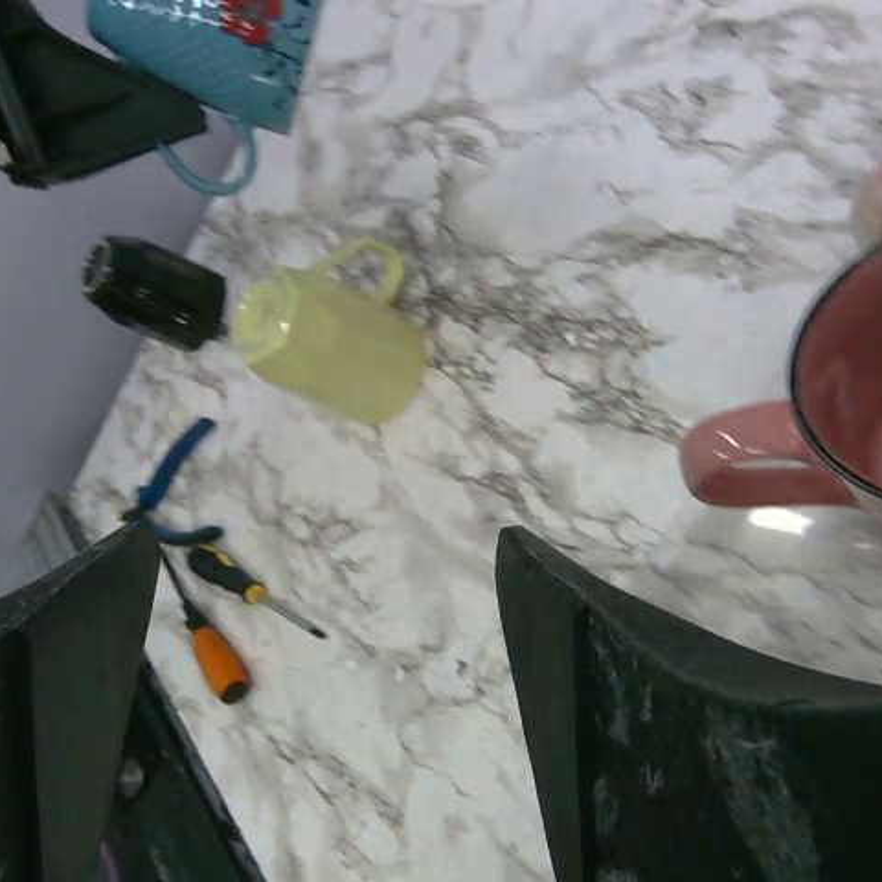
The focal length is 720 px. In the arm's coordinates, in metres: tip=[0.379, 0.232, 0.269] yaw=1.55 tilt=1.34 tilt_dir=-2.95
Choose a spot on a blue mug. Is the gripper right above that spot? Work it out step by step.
Blue mug: pixel (232, 54)
Going straight down, the gripper lands at: (723, 643)
Offset right in the picture ≈ -0.092 m
Offset up in the picture ≈ 0.250 m
Picture right, in the arm's axes = (cos(yaw), sin(yaw)) = (cos(1.55), sin(1.55)) = (0.021, 1.000)
Picture up, in the arm's axes = (-sin(yaw), cos(yaw)) = (-1.000, 0.021)
Move = offset right * picture right + offset up * picture up = -0.092 * (0.021, 1.000) + 0.250 * (-1.000, 0.021) = (-0.252, -0.087) m
Goal = tip + move = (0.379, 0.232) + (-0.252, -0.087) = (0.127, 0.145) m
Distance to move = sqrt((-0.252)^2 + (-0.087)^2) = 0.267 m
Lined up (within 0.02 m)? 0.267 >= 0.02, so no
